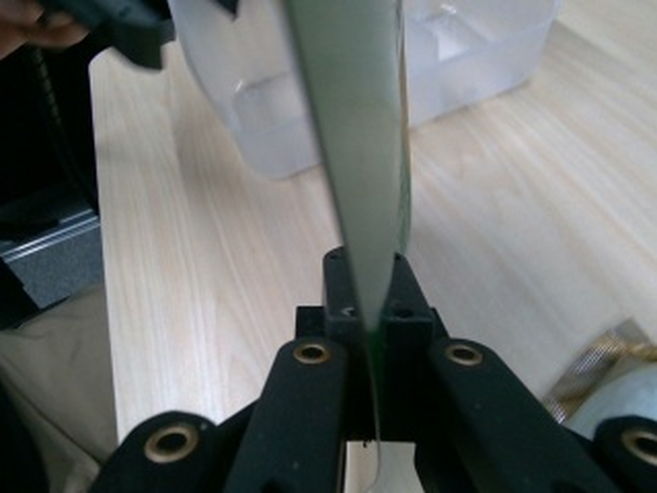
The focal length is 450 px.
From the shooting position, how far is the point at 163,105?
39.1 centimetres

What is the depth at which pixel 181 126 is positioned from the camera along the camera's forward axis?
368 mm

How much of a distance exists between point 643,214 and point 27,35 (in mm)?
327

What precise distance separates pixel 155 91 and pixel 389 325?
0.403 metres

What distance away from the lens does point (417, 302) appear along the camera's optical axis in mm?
82

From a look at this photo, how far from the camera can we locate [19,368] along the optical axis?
0.357 meters

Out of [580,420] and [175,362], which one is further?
[175,362]

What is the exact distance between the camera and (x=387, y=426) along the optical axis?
0.079m

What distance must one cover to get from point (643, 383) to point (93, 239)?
1312 mm

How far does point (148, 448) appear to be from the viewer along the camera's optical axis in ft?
0.173

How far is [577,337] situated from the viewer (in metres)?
0.216

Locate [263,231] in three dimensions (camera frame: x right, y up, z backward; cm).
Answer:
(-4.2, 1.0, -28.8)

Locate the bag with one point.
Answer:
[358,132]

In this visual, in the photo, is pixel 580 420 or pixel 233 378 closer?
pixel 580 420

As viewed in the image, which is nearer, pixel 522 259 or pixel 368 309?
pixel 368 309

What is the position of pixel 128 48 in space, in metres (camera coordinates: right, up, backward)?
(-0.073, 0.072, -0.160)

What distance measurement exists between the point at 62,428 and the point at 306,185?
27.1cm

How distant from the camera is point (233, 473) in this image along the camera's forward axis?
4.8 cm
